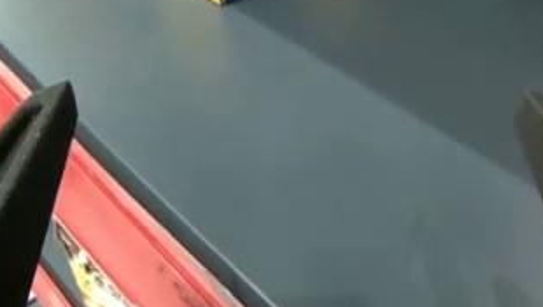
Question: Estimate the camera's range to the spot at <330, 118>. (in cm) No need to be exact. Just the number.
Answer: 30

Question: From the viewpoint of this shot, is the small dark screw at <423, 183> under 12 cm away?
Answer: Small dark screw not found.

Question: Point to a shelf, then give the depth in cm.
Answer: <365, 209>, 26 cm

